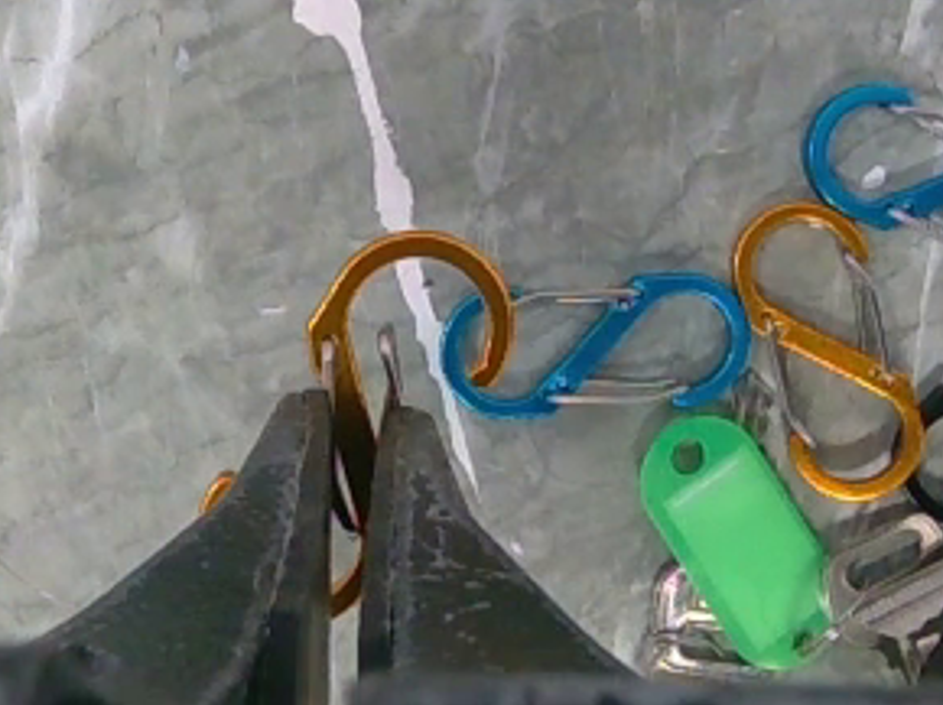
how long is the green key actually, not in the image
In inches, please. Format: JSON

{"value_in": 1.8}

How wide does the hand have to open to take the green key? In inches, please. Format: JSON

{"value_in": 0.9}

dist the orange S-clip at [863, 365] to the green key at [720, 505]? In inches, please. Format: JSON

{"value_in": 1.3}

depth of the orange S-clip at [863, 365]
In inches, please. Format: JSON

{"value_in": 8.3}

